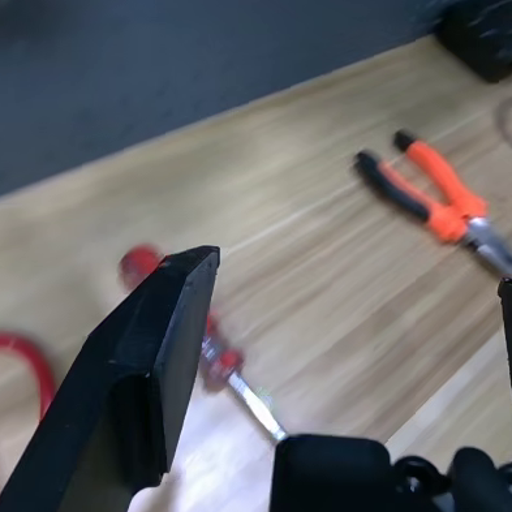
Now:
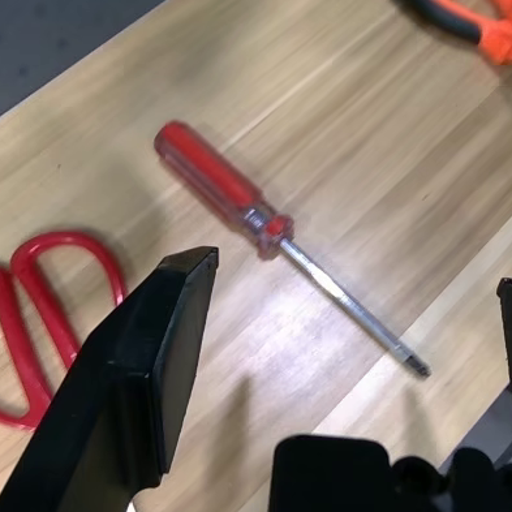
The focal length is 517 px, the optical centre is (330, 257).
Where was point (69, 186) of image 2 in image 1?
[20, 291]
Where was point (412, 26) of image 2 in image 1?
[371, 198]
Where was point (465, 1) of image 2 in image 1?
[418, 185]
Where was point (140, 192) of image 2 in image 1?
[93, 306]
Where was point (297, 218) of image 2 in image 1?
[249, 354]
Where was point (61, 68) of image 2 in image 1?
[44, 179]
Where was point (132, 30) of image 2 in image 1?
[119, 158]
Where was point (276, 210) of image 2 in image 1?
[230, 343]
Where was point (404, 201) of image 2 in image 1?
[352, 351]
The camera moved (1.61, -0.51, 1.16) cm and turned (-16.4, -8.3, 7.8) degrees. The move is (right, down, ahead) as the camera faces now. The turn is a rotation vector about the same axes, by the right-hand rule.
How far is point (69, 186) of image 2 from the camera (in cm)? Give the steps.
Same point in image 1: (20, 291)
Lens distortion: small
Without the rotation = (20, 291) rotated by (16.4, 8.3, -7.8) degrees = (109, 179)
Disparity in x = 109 - 69 = 40 px
Pixels from centre = 109 - 330 = -221 px
Depth = (focal length × move right - pixels from centre × move ahead) / disparity = (517 × 1.61 - (-221) × 1.16) / 40 = (832.37 - (-256.36)) / 40 = 1088.73 / 40 = 27.2 cm
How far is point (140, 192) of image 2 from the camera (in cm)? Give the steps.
Same point in image 1: (93, 306)
Lens distortion: small
Without the rotation = (93, 306) rotated by (16.4, 8.3, -7.8) degrees = (176, 184)
Disparity in x = 176 - 140 = 36 px
Pixels from centre = 176 - 330 = -154 px
Depth = (focal length × move right - pixels from centre × move ahead) / disparity = (517 × 1.61 - (-154) × 1.16) / 36 = (832.37 - (-178.64)) / 36 = 1011.01 / 36 = 28.1 cm
